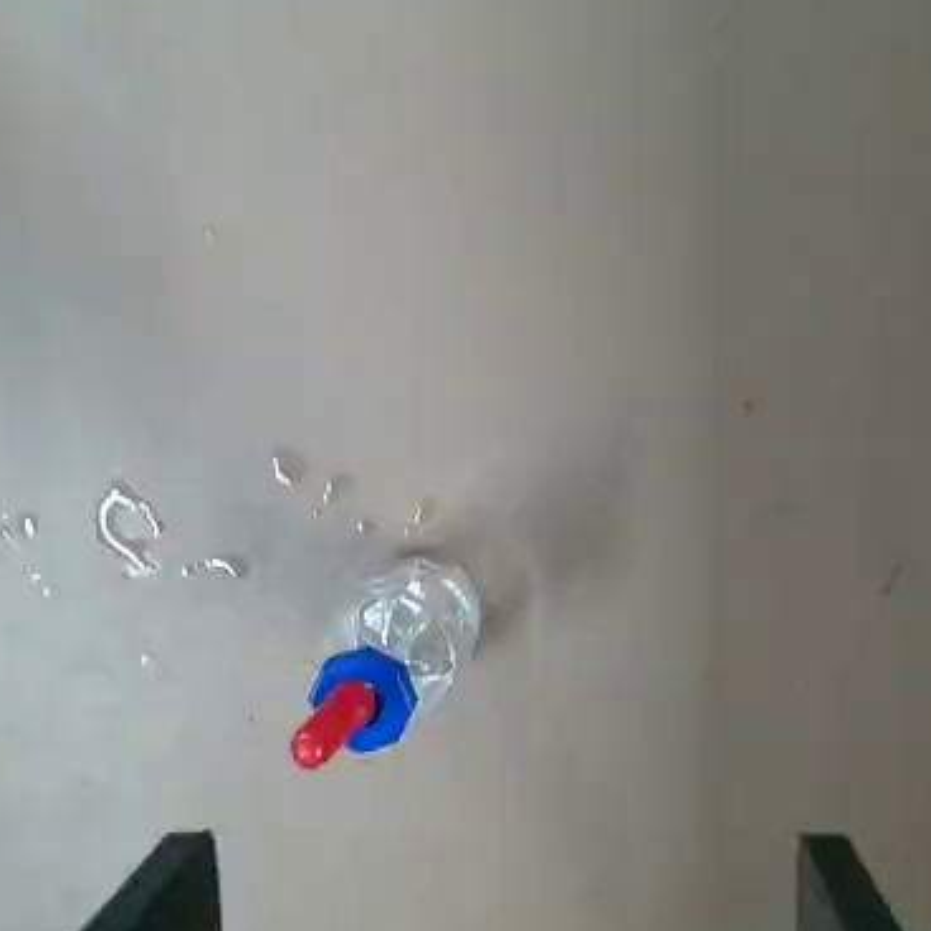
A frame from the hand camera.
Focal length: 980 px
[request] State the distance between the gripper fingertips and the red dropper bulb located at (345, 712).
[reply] About 17.9 cm
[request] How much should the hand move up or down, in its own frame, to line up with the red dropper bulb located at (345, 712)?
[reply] Down: 3.3 cm
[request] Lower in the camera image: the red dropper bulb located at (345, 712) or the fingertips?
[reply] The fingertips
